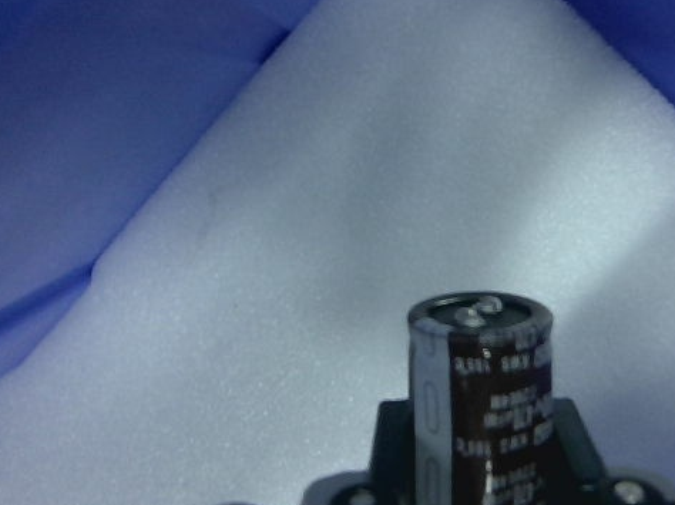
Q: how far are the fingertips from the capacitor seen at (482, 377)? Roughly is fine. Tell me briefly. Answer: The gap is 4 centimeters.
